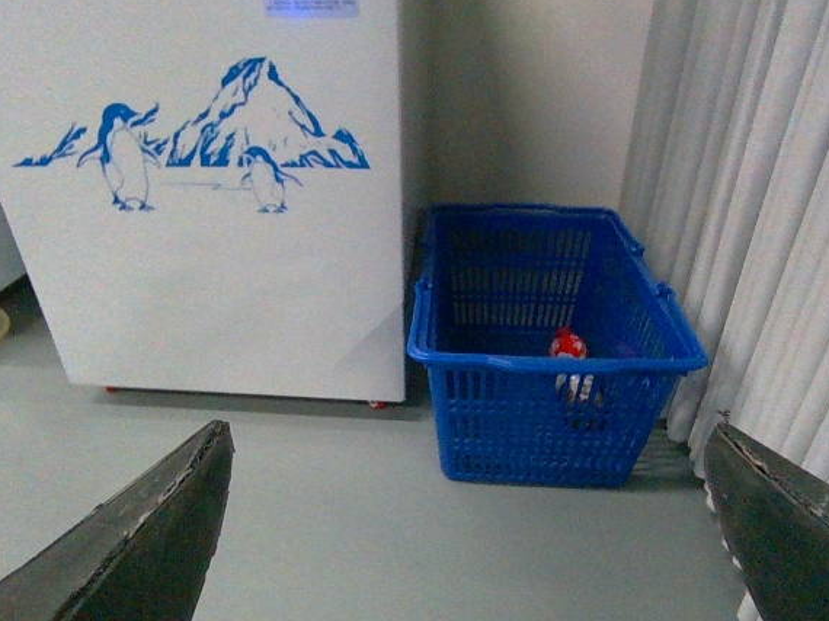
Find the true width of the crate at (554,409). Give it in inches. 13.0 in.
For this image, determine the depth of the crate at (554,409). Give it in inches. 28.5 in.
